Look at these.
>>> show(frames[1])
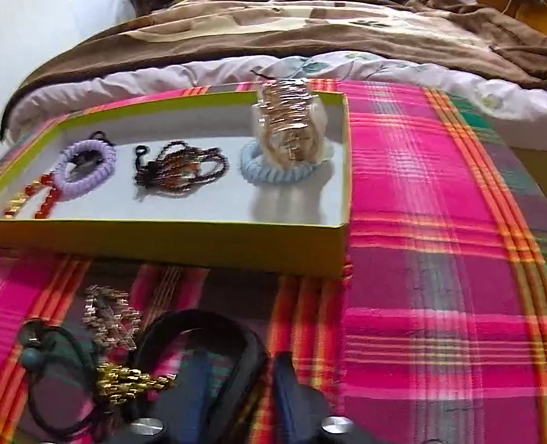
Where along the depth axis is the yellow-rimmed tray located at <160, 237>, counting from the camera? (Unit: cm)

~15.3 cm.

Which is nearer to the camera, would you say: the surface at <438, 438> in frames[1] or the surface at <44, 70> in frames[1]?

The surface at <438, 438> in frames[1].

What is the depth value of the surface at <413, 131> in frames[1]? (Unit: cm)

~26.2 cm.

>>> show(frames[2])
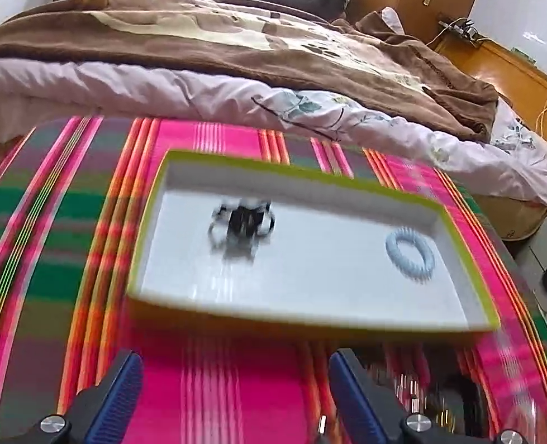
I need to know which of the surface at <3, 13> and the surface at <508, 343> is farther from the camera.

The surface at <3, 13>.

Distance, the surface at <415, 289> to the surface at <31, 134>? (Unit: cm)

~41.5 cm.

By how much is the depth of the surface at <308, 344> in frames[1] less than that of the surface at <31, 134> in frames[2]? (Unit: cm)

16.6 cm.

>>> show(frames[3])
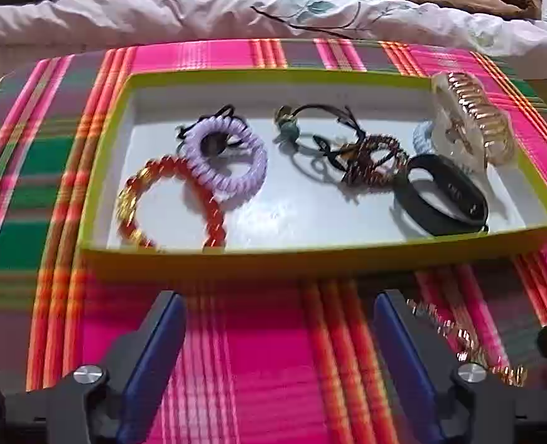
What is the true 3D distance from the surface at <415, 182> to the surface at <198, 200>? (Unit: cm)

~14.3 cm.

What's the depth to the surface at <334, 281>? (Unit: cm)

~20.2 cm.

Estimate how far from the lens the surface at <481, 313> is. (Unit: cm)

~19.4 cm.

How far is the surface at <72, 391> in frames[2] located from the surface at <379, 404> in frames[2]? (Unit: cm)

~15.9 cm.

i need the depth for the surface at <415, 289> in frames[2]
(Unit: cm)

~27.7 cm.

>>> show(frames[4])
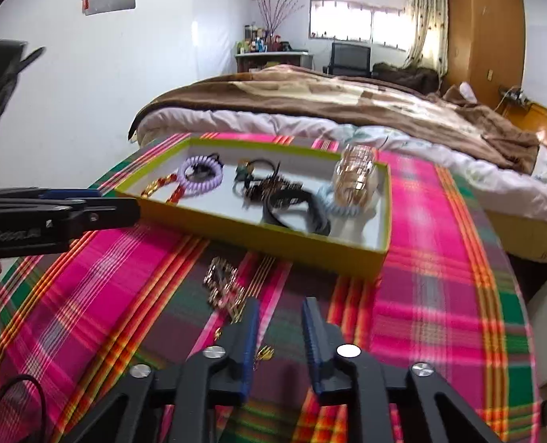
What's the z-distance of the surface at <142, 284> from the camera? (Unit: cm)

~17.6 cm.

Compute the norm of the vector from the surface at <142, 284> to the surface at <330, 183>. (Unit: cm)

~22.5 cm.

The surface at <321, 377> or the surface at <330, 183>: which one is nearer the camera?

The surface at <321, 377>.

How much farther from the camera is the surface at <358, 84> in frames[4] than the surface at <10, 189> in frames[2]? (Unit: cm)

122.9 cm.

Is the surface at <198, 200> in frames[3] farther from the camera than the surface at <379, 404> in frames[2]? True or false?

True.

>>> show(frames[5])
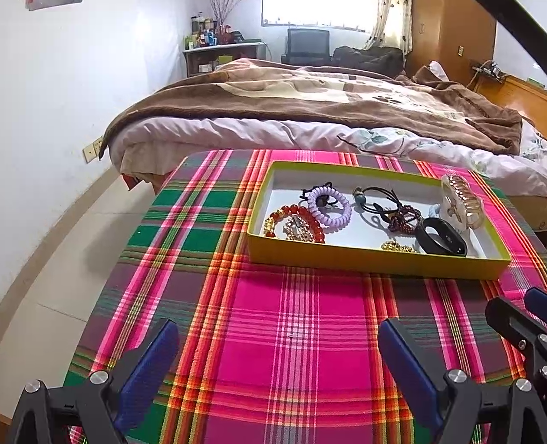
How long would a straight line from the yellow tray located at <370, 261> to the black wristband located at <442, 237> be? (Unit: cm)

~11.5 cm.

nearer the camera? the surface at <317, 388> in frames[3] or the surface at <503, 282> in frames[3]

The surface at <317, 388> in frames[3].

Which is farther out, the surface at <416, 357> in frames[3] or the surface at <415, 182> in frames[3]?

The surface at <415, 182> in frames[3].

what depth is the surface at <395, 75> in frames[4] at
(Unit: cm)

~186.2 cm.

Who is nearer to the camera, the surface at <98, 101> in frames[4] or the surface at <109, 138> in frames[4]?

The surface at <98, 101> in frames[4].

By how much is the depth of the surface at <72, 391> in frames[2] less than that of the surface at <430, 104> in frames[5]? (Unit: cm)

107.5 cm.

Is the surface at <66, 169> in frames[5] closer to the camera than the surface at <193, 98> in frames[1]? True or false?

False.

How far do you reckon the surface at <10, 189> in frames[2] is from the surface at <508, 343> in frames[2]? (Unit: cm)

~49.0 cm.

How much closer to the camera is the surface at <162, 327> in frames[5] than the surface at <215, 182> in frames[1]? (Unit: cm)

13.3 cm.

